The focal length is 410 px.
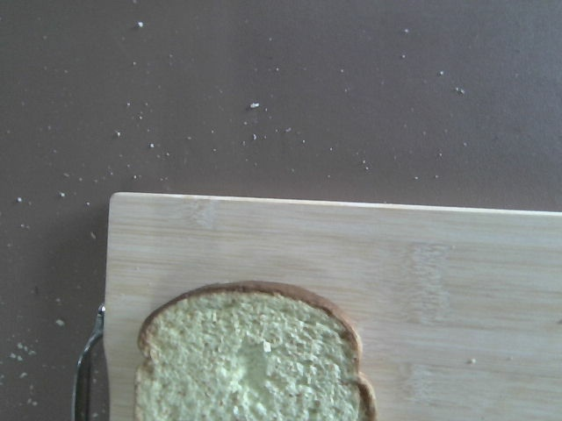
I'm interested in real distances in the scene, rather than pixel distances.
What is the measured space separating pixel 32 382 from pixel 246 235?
0.168 metres

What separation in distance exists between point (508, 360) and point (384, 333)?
0.187 feet

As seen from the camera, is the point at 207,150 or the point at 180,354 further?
the point at 207,150

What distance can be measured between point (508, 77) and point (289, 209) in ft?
0.413

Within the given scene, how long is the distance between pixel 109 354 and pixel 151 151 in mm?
112

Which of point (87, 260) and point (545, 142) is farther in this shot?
point (87, 260)

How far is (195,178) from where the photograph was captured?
225 millimetres

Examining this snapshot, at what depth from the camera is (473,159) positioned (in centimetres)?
20.2

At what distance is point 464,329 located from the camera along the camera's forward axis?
188mm

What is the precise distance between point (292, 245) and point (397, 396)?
0.285ft

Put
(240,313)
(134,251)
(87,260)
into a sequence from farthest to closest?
(87,260) → (134,251) → (240,313)

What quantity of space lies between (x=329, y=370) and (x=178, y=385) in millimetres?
72

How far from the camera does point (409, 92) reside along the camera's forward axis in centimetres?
20.7

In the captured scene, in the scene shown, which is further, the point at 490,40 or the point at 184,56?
the point at 184,56

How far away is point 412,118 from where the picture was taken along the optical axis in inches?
8.14

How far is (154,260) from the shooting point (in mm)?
208

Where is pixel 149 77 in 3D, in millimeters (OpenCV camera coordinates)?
(-74, -74, 229)

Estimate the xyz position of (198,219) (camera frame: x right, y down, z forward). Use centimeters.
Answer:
(-4.2, 0.5, 20.4)

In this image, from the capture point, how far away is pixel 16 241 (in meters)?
0.244

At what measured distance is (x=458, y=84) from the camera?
203mm

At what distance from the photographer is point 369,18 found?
0.686 feet

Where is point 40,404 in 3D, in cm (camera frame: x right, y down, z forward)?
(-14.5, 11.8, 24.3)

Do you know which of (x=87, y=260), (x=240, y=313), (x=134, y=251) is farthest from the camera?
(x=87, y=260)
